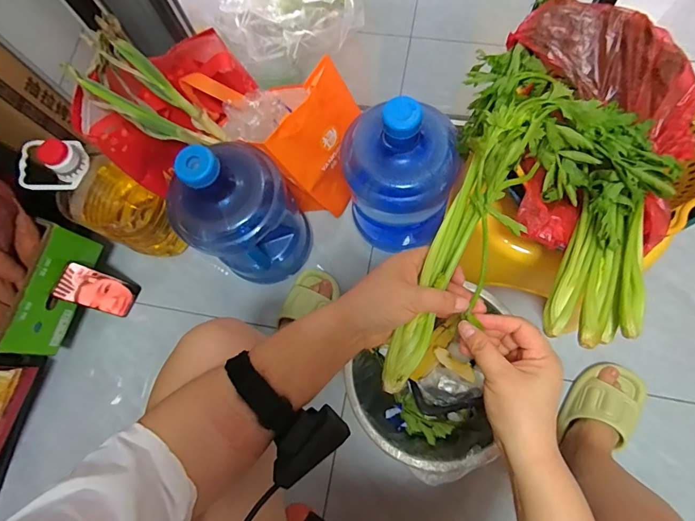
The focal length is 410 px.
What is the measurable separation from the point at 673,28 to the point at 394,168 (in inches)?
41.41

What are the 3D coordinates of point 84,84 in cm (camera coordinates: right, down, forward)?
(-39.7, -26.7, 63.1)

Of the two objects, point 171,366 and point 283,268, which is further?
point 283,268

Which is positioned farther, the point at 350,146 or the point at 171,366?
the point at 350,146

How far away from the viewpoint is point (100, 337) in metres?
0.958

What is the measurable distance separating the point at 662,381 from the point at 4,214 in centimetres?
132.1

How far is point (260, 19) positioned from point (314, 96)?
1.735ft

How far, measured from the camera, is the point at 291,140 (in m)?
0.728

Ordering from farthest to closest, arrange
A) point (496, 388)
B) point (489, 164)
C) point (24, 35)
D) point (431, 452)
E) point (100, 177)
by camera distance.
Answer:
point (100, 177) → point (24, 35) → point (431, 452) → point (489, 164) → point (496, 388)

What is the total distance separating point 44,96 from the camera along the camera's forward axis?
72.4 cm

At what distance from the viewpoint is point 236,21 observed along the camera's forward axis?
44.39 inches

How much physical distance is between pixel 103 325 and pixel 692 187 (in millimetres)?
1125

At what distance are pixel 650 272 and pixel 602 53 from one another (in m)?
0.612

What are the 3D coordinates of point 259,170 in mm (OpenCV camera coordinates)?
(-147, -151, 688)

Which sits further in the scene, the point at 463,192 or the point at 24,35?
the point at 24,35

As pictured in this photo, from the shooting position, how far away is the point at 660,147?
1.458 ft

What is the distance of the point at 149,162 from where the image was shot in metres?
0.746

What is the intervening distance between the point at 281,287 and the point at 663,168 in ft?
2.508

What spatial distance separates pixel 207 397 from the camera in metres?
0.328

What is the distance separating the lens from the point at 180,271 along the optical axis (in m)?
0.992

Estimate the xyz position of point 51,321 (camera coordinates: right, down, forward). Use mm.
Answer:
(-589, 122, 833)

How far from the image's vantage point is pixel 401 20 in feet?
3.574

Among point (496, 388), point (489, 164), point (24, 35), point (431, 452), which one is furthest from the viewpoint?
point (24, 35)
